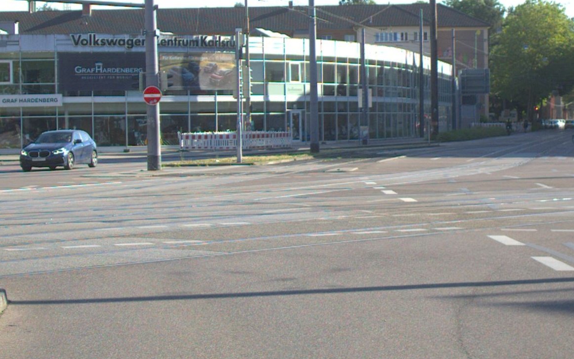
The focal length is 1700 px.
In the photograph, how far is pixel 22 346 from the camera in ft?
39.3

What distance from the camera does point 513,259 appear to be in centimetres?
1946

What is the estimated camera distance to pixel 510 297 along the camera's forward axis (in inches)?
625

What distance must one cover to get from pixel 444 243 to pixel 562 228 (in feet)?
10.4

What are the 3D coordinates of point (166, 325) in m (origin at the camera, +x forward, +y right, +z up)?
(13.40, -0.95, -1.14)

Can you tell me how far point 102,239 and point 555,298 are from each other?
8681mm

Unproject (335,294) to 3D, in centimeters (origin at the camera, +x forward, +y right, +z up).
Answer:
(1590, 45, -107)

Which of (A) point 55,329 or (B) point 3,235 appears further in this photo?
(B) point 3,235

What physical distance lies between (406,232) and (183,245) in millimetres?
3501

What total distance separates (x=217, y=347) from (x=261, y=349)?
50 cm

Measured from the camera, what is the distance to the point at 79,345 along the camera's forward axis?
12085 mm

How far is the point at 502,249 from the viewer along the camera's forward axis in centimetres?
2069

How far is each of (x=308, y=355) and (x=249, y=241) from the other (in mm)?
10559

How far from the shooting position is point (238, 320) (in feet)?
45.3

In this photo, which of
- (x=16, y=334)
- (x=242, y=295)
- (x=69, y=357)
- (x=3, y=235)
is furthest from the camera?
(x=3, y=235)

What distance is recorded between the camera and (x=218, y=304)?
15.0 metres

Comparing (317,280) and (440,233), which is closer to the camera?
(317,280)

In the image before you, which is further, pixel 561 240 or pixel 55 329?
pixel 561 240

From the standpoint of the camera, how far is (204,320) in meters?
13.8

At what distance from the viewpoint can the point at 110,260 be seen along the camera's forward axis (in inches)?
752

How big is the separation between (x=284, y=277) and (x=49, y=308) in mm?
3409

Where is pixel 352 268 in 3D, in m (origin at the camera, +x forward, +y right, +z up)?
(18.39, 0.70, -0.96)

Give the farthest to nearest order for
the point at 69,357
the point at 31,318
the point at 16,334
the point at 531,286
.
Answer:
the point at 531,286
the point at 31,318
the point at 16,334
the point at 69,357
